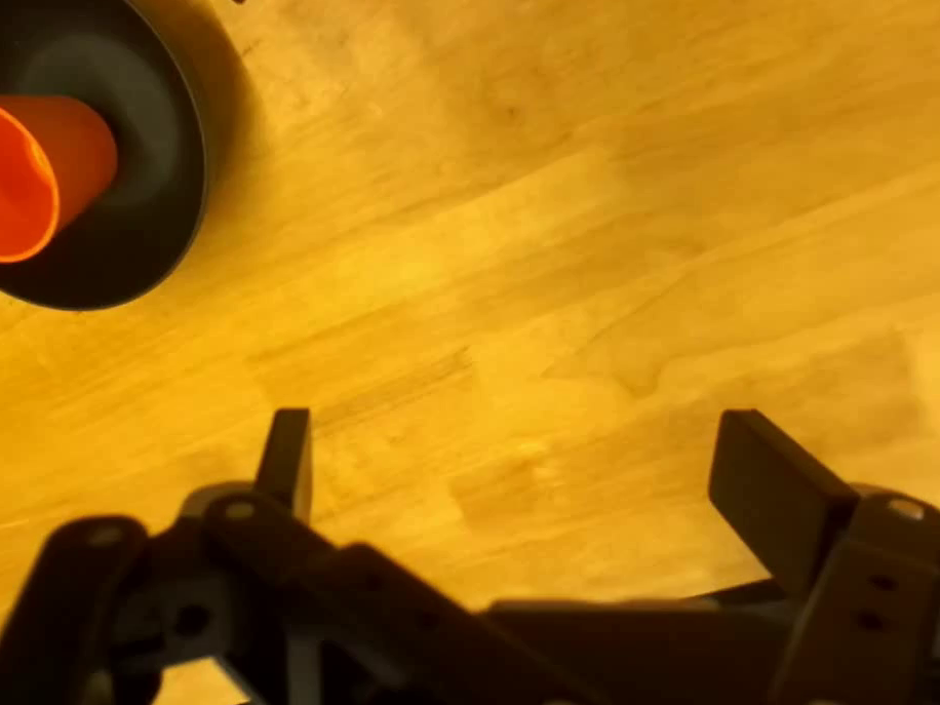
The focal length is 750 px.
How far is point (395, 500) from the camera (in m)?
0.508
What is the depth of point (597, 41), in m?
0.367
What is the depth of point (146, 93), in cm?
40.9
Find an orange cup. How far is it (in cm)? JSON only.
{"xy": [10, 156], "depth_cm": 42.0}
